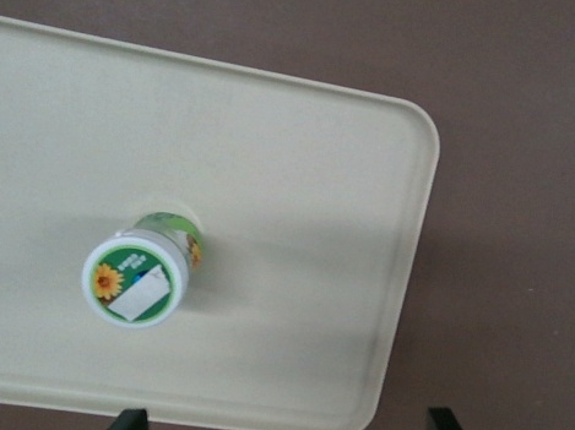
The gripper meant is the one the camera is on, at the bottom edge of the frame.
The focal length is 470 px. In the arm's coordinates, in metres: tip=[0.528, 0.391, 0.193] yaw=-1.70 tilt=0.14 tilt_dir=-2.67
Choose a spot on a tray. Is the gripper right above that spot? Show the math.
Tray: at (291, 237)
Spot straight below the gripper: (286, 257)
Offset right in the image ~ 0.004 m
Offset up in the image ~ 0.016 m
Image right, in the arm's axes = (cos(yaw), sin(yaw)) = (cos(-1.70), sin(-1.70)) = (-0.129, -0.992)
Image up, in the arm's axes = (-sin(yaw), cos(yaw)) = (0.992, -0.129)
Move = offset right * image right + offset up * image up = 0.004 * (-0.129, -0.992) + 0.016 * (0.992, -0.129) = (0.015, -0.006) m
New position = tip + move = (0.528, 0.391) + (0.015, -0.006) = (0.543, 0.385) m
Distance to move = sqrt(0.015**2 + (-0.006)**2) = 0.016 m
Lined up (within 0.02 m)? 0.016 < 0.02, so yes
